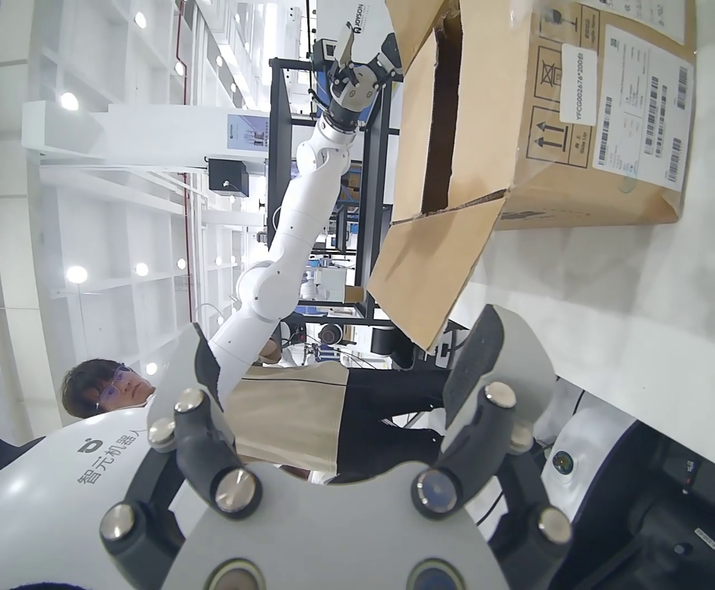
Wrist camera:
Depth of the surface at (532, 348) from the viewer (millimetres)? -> 79
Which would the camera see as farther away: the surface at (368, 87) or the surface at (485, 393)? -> surface at (368, 87)
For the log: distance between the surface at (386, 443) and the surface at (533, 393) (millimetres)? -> 887
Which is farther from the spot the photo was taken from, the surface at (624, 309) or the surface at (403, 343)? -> surface at (403, 343)
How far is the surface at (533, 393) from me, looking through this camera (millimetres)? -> 76
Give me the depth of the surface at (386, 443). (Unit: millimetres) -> 848
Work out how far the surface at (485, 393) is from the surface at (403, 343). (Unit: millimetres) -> 1669
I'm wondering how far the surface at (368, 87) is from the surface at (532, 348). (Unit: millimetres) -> 523
